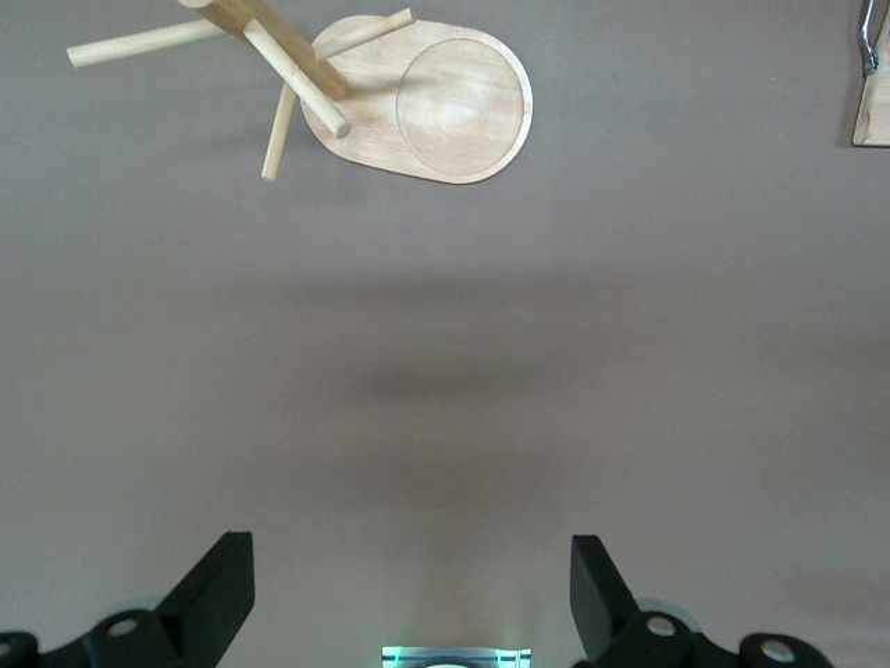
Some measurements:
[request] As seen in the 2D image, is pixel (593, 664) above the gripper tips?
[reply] No.
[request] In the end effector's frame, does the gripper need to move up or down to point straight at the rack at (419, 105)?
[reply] The gripper should go up.
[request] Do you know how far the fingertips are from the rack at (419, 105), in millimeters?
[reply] About 435 mm from the rack at (419, 105).
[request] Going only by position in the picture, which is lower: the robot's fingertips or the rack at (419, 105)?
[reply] The robot's fingertips are lower in the picture.
